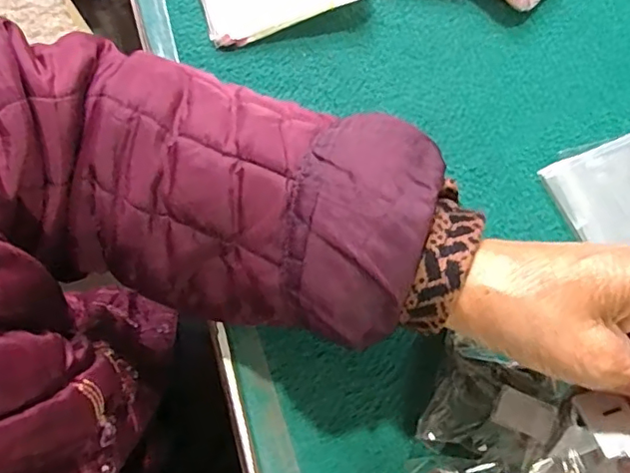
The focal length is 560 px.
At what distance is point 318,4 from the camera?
33.7 cm

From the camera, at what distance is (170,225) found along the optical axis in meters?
0.25

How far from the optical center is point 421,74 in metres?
0.34

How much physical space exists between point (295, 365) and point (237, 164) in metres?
0.11

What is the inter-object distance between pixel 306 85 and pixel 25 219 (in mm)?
176

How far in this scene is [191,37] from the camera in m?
0.35

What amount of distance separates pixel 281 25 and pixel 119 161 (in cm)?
15.0

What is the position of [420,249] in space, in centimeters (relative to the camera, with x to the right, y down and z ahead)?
(4.2, 0.5, 22.1)

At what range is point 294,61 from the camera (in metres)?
0.34

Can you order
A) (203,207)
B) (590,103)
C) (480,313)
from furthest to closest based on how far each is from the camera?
(590,103) → (203,207) → (480,313)

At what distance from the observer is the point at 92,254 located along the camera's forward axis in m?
0.29

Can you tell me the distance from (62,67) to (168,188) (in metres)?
0.08

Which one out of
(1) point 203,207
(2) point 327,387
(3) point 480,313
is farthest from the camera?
(2) point 327,387

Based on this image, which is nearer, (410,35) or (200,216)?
(200,216)

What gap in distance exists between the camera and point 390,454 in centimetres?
28.1

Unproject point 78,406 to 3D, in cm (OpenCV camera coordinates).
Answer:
(-9.3, 6.7, 22.0)

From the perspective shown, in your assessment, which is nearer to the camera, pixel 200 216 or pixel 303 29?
pixel 200 216

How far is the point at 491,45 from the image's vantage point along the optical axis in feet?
1.14

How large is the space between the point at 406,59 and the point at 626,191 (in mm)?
149

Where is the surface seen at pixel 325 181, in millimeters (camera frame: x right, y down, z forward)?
(4, -23, 231)

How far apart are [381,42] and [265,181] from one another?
0.16 meters

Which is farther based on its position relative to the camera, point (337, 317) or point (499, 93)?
point (499, 93)

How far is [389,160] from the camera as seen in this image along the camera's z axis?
0.769 ft
